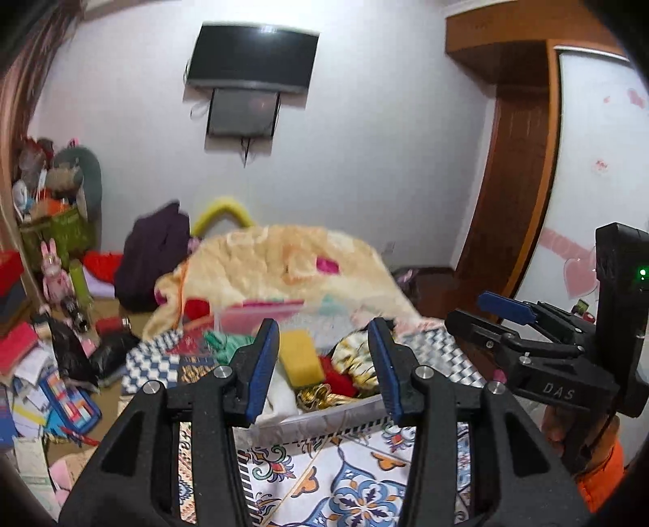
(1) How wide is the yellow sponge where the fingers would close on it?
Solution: 35mm
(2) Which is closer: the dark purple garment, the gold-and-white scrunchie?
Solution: the gold-and-white scrunchie
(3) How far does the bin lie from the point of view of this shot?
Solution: 189mm
